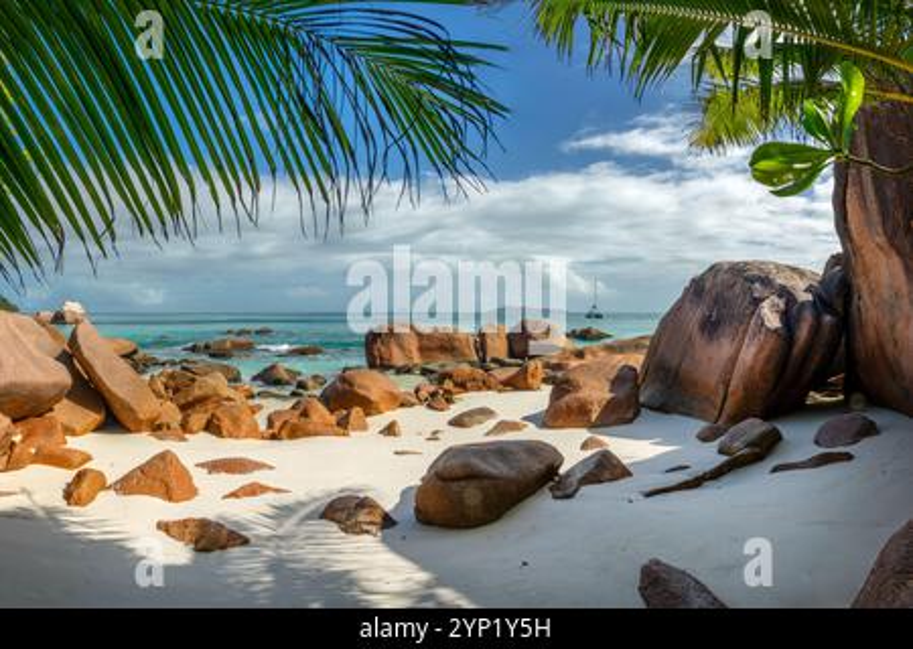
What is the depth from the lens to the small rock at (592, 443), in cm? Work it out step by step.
Edge pixels: (579, 448), (608, 443)
True span parallel to the image plane ~ 26.5 cm
Span in pixels = sqrt((608 - 579)**2 + (448 - 443)**2) = 29 px
Focal length ~ 670 px
Distance from the camera = focal length * true span / span in pixels = 670 * 26.5 / 29 = 612.2 cm
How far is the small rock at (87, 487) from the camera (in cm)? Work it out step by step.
Edge pixels: (101, 470), (68, 505)
True span parallel to the image plane ~ 32.8 cm
Span in pixels = sqrt((101 - 68)**2 + (505 - 470)**2) = 48 px
Distance from the camera = focal length * true span / span in pixels = 670 * 32.8 / 48 = 457.8 cm
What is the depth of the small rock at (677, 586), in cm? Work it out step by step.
Edge pixels: (643, 604), (726, 604)
True span parallel to the image plane ~ 33.8 cm
Span in pixels = 726 - 643 = 83 px
Distance from the camera = focal length * true span / span in pixels = 670 * 33.8 / 83 = 272.8 cm
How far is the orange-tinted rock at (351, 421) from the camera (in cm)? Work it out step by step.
Edge pixels: (337, 420), (367, 420)
True span parallel to the image plane ~ 36.6 cm
Span in pixels = 367 - 337 = 30 px
Distance from the camera = focal length * true span / span in pixels = 670 * 36.6 / 30 = 817.4 cm
